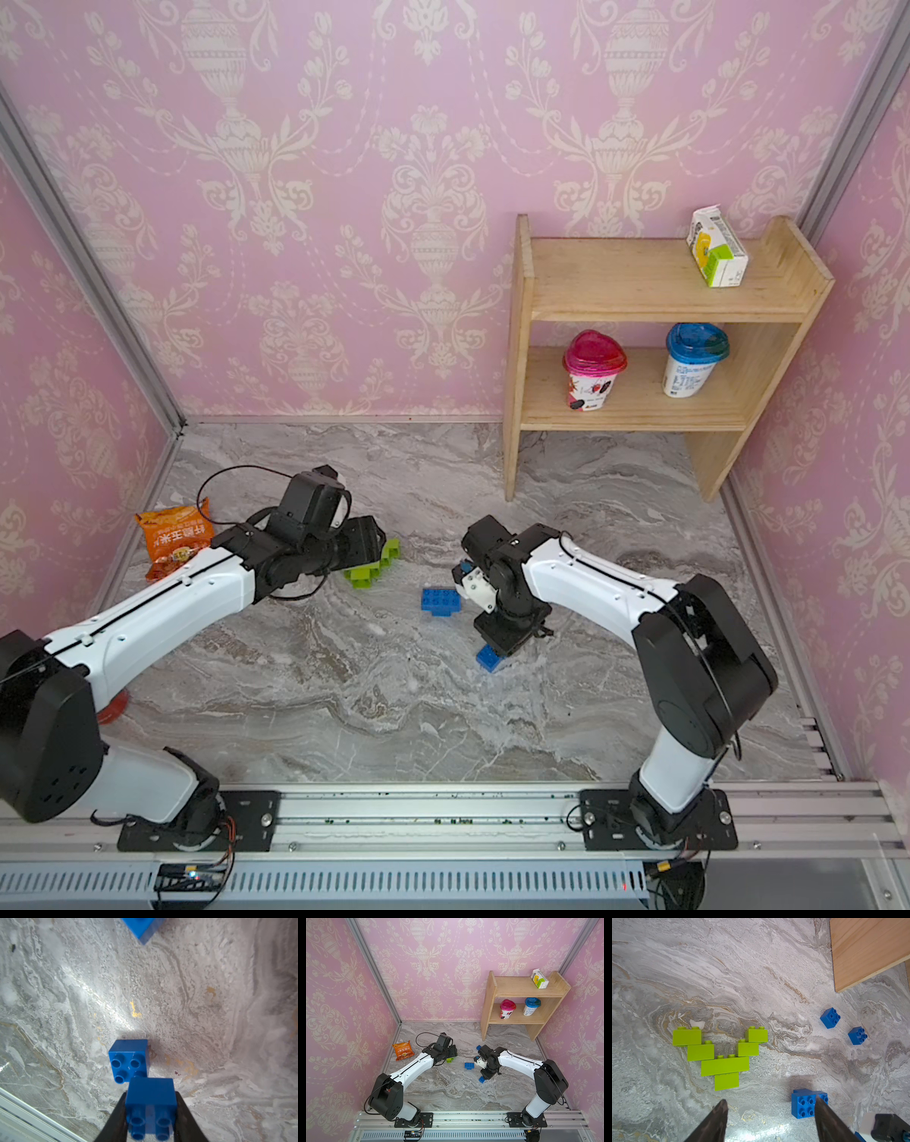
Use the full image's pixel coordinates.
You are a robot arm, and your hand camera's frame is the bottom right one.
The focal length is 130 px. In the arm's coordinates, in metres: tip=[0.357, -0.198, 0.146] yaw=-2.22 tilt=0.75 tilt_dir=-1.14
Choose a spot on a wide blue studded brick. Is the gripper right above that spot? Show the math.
Wide blue studded brick: at (803, 1104)
Spot straight below the gripper: (739, 1077)
Offset right in the picture ≈ 0.094 m
Offset up in the picture ≈ -0.039 m
Picture right, in the arm's axes = (cos(yaw), sin(yaw)) = (cos(-2.22), sin(-2.22)) = (-0.605, -0.797)
Picture up, in the arm's axes = (-sin(yaw), cos(yaw)) = (0.797, -0.605)
Move = offset right × picture right + offset up × picture up = 0.094 × (-0.605, -0.797) + (-0.039) × (0.797, -0.605) = (-0.088, -0.051) m
Goal = tip + move = (0.357, -0.198) + (-0.088, -0.051) = (0.269, -0.249) m
Distance to move = √((-0.088)² + (-0.051)²) = 0.102 m
Lined up (within 0.02 m)? 0.102 ≥ 0.02, so no
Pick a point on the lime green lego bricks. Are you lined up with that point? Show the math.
Lime green lego bricks: at (724, 1066)
Spot straight below the gripper: (739, 1077)
Offset right in the picture ≈ -0.027 m
Offset up in the picture ≈ 0.021 m
Picture right, in the arm's axes = (cos(yaw), sin(yaw)) = (cos(-2.22), sin(-2.22)) = (-0.605, -0.797)
Picture up, in the arm's axes = (-sin(yaw), cos(yaw)) = (0.797, -0.605)
Move = offset right × picture right + offset up × picture up = -0.027 × (-0.605, -0.797) + 0.021 × (0.797, -0.605) = (0.033, 0.009) m
Goal = tip + move = (0.357, -0.198) + (0.033, 0.009) = (0.390, -0.189) m
Distance to move = √(0.033² + 0.009²) = 0.034 m
Lined up (within 0.02 m)? 0.034 ≥ 0.02, so no
